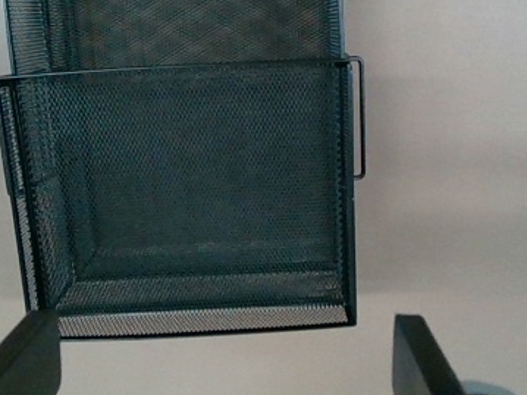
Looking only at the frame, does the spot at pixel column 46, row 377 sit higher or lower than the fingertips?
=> In the frame, the spot at pixel column 46, row 377 appears lower than the fingertips.
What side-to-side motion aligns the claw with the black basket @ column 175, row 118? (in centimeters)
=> Close to 7.5cm to the left.
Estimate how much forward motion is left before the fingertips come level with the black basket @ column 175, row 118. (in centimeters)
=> About 38.3cm.
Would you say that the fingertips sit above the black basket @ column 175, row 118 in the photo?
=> No.
